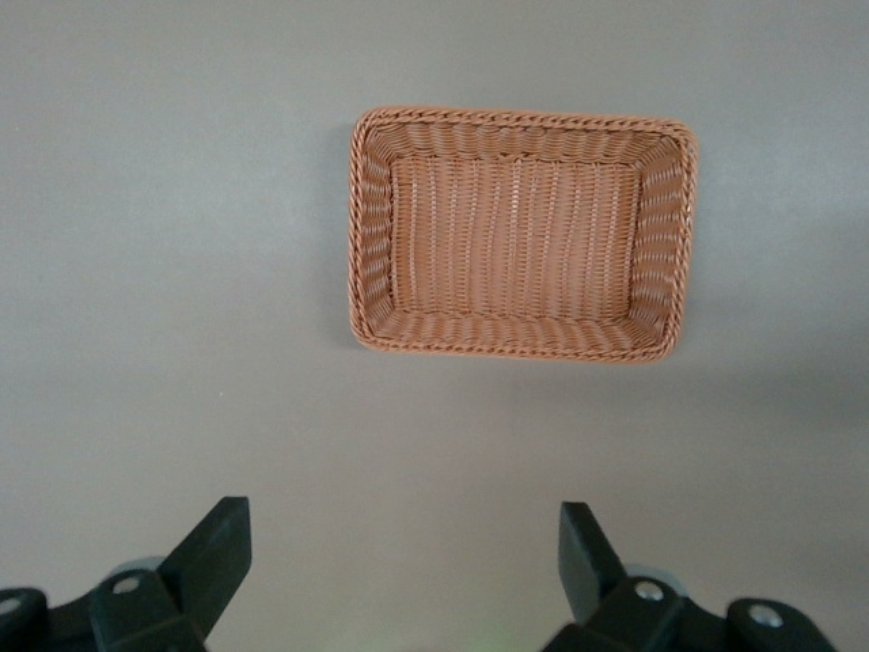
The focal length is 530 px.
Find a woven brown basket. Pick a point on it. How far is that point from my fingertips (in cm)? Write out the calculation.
Where the fingertips would meet: at (405, 531), depth: about 16.4 cm
Woven brown basket: at (518, 234), depth: about 58.9 cm
Forward = object depth - fingertip depth = 58.9 - 16.4 = 42.5 cm
Right of the fingertips: about 9.9 cm
Down from the fingertips: about -17.1 cm
Distance = sqrt(forward^2 + right^2 + down^2) = sqrt(42.5^2 + 9.9^2 + (-17.1)^2) = 46.9 cm
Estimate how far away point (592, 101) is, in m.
0.57
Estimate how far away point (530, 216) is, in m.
0.58
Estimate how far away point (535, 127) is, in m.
0.51
